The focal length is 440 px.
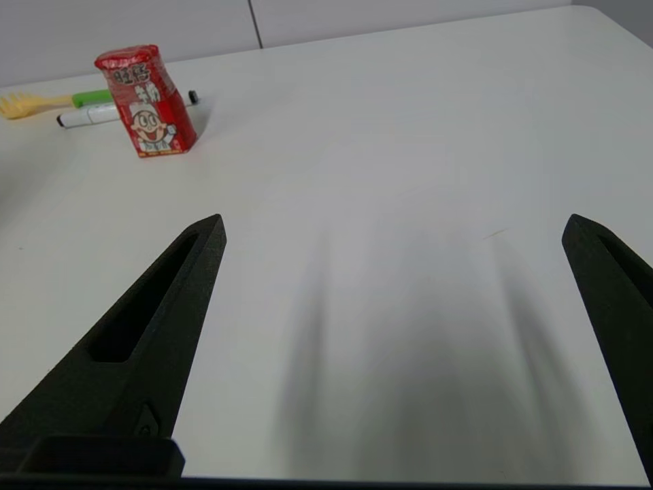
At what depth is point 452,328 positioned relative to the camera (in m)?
0.234

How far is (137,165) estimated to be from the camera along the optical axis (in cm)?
38.8

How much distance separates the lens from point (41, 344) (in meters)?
0.254

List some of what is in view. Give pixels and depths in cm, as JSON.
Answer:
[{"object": "milk", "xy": [146, 101], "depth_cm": 35.9}]

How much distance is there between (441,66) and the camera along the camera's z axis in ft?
1.519

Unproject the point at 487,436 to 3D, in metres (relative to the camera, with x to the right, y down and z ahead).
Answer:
(0.073, 0.087, 0.194)

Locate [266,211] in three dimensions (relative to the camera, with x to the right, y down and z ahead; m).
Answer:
(-0.043, -0.024, 0.320)

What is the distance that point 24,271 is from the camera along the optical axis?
0.991 ft

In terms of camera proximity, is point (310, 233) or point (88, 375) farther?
point (310, 233)

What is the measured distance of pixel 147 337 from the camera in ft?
0.284

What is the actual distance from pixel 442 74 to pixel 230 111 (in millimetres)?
218

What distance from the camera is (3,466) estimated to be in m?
0.063

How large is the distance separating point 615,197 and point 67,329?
36.7cm

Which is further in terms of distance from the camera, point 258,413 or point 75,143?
point 75,143

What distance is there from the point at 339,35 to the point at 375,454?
0.521 m

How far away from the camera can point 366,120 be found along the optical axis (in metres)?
0.398

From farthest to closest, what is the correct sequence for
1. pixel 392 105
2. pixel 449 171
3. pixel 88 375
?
pixel 392 105, pixel 449 171, pixel 88 375
